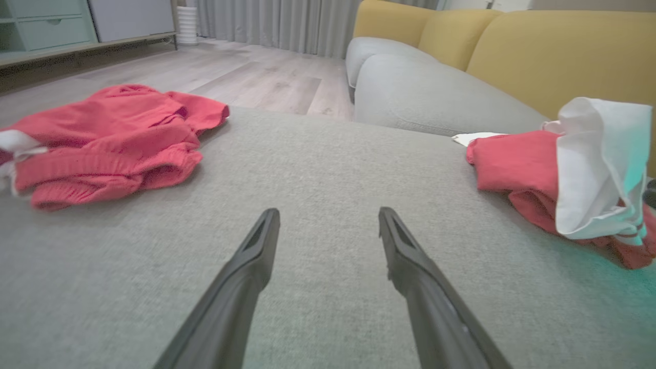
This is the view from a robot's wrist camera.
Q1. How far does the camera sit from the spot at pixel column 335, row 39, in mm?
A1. 3154 mm

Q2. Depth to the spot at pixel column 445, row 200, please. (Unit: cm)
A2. 23.0 cm

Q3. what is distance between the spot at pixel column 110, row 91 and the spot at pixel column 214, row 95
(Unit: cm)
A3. 142.9 cm

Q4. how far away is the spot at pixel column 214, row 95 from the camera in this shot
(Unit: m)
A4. 1.491 m

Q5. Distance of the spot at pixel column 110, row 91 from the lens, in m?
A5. 0.238 m

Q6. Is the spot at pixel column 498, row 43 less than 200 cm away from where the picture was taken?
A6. yes

